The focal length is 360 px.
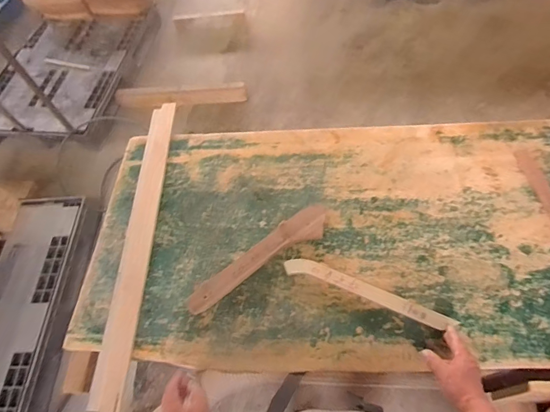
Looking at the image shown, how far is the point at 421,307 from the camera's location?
0.73m

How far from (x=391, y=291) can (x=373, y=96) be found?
1.67 metres

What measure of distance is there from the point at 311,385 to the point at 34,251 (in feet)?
4.51

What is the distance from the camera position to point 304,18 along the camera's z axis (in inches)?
98.85

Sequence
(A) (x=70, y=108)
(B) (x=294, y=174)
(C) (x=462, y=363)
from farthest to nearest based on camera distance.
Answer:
1. (A) (x=70, y=108)
2. (B) (x=294, y=174)
3. (C) (x=462, y=363)

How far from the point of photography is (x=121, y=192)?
101.8cm

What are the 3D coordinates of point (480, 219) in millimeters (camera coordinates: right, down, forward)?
(487, 32, 837)

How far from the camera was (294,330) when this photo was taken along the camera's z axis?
76.9 cm

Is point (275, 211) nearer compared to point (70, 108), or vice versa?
point (275, 211)

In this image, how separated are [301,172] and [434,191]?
0.34m

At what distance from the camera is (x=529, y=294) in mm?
736

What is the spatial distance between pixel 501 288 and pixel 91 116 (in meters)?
2.23

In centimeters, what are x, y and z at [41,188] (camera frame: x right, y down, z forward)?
(-127.7, -9.4, 207.6)

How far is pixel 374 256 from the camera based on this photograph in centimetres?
83.0

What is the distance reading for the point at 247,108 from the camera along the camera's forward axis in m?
2.20

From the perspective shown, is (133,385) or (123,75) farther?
(123,75)

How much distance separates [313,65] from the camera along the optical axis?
7.664 ft

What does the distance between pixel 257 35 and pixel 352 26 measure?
659 mm

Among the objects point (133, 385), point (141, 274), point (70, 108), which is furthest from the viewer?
point (70, 108)

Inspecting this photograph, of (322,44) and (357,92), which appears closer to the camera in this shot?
(357,92)

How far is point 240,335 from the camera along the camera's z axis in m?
0.78

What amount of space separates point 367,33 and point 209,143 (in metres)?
1.94

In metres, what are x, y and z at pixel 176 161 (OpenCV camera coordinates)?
(-0.276, -0.127, 1.049)
